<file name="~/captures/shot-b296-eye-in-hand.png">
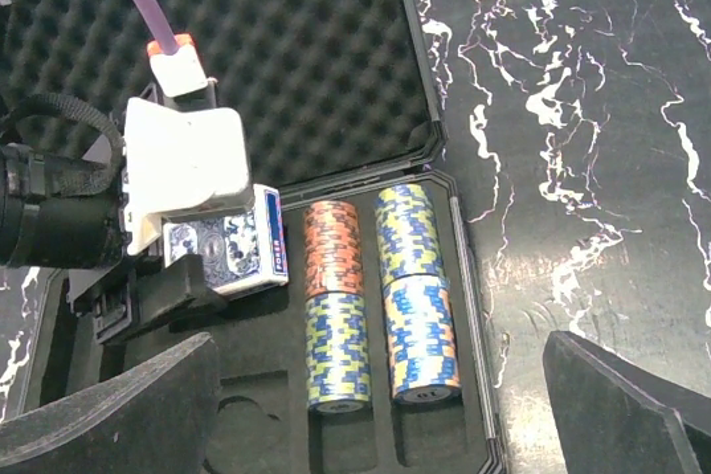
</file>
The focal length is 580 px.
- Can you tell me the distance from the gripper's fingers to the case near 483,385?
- 18.6 centimeters
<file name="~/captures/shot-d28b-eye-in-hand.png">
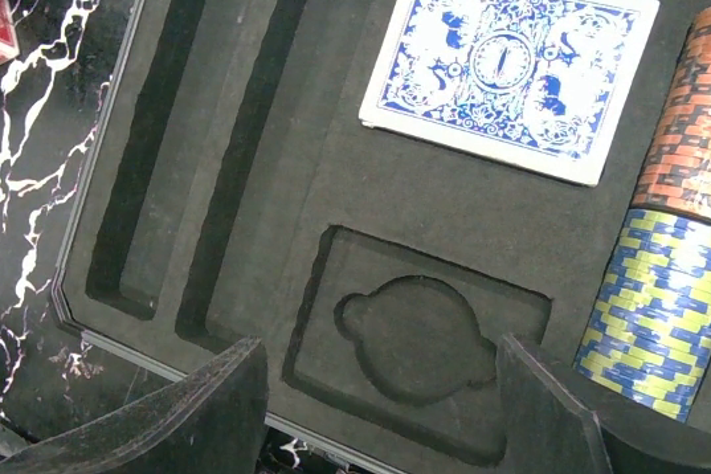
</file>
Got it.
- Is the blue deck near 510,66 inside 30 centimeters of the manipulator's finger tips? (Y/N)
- Y
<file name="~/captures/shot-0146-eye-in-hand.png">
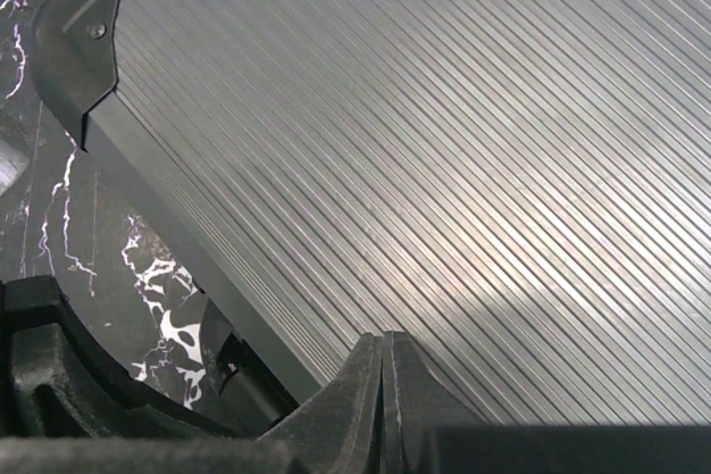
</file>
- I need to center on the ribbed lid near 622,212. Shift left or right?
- Right
